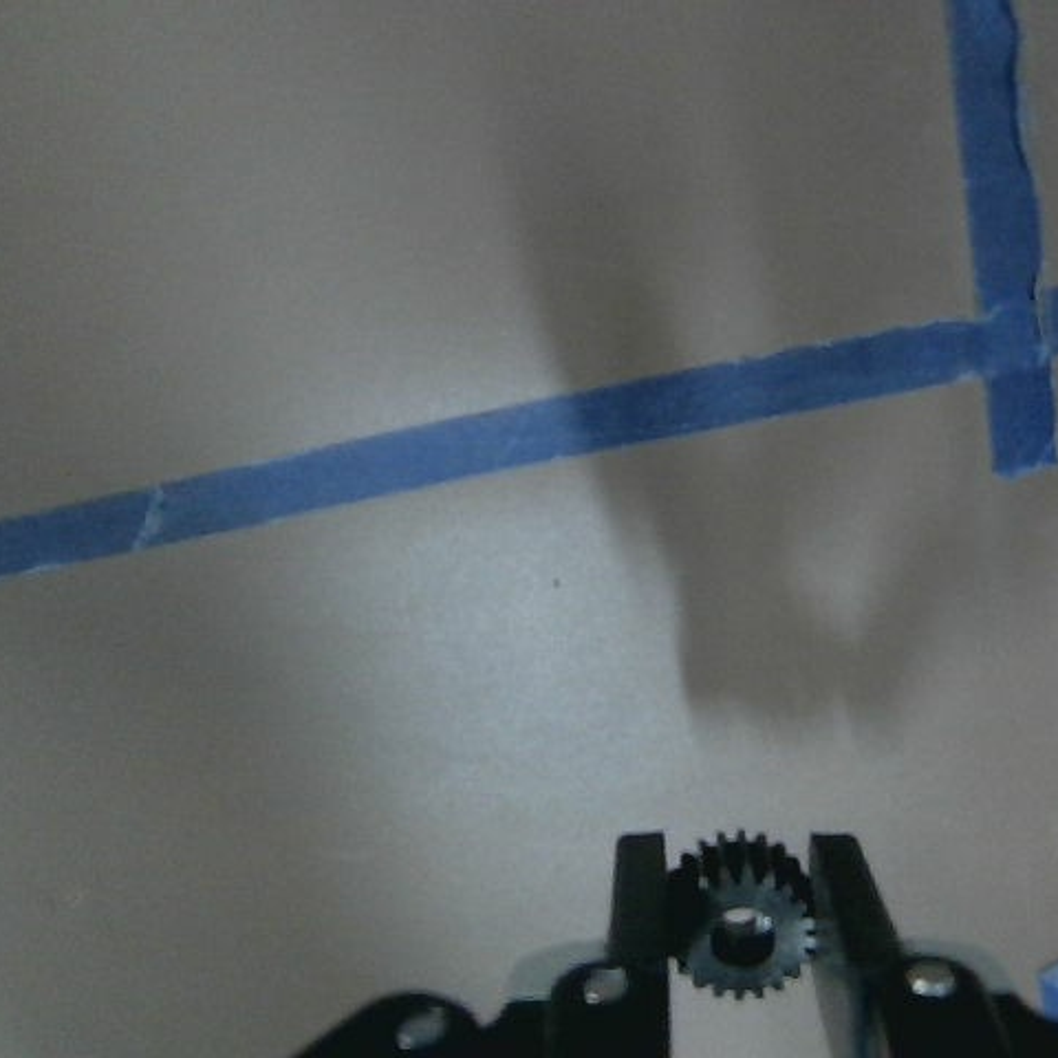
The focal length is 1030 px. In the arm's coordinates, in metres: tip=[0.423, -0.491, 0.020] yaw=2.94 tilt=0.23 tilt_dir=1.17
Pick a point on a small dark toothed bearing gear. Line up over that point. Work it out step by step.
Small dark toothed bearing gear: pixel (746, 937)
Spot straight below the gripper: (736, 898)
Error right in the image ≈ 0.001 m
Error up in the image ≈ -0.001 m
Image right, in the arm's axes = (cos(yaw), sin(yaw)) = (cos(2.94), sin(2.94)) = (-0.980, 0.200)
Image up, in the arm's axes = (-sin(yaw), cos(yaw)) = (-0.200, -0.980)
Move = error right × image right + error up × image up = 0.001 × (-0.980, 0.200) + (-0.001) × (-0.200, -0.980) = (-0.001, 0.001) m
New position = tip + move = (0.423, -0.491) + (-0.001, 0.001) = (0.422, -0.490) m
Length of the move = √((-0.001)² + 0.001²) = 0.001 m
Already lined up (within 0.02 m)? 0.001 < 0.02, so yes
